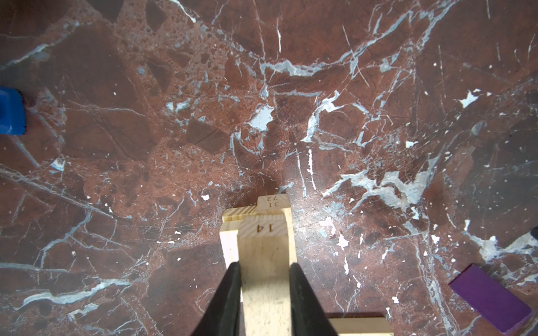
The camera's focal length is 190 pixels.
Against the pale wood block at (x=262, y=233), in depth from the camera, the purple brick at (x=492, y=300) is farther.
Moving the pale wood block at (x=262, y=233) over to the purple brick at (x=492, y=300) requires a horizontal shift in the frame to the right.
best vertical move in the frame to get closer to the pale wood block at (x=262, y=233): up
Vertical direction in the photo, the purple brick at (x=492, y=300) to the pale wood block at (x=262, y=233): up.
